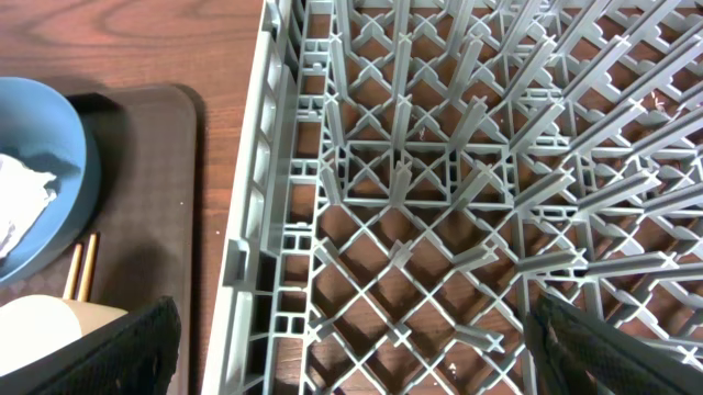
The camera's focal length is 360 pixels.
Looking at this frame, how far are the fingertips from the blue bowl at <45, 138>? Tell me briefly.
39.9 cm.
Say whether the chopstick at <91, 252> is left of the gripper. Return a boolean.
true
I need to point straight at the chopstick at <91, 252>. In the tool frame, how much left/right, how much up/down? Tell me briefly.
Go 23.5 cm left and 10.9 cm down.
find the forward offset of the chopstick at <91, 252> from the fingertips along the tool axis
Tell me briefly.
Around 19.7 cm to go.
